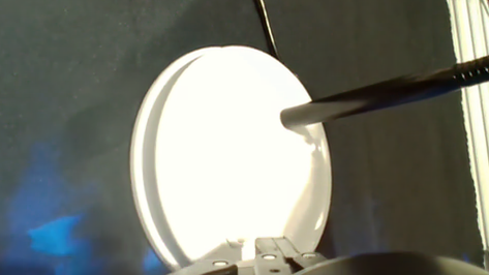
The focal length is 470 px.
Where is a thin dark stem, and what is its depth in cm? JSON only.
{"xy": [395, 92], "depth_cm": 22.0}
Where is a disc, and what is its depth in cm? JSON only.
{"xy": [224, 154], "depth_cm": 24.9}
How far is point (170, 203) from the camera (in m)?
0.228
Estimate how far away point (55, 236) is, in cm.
20.9
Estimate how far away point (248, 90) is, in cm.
26.6
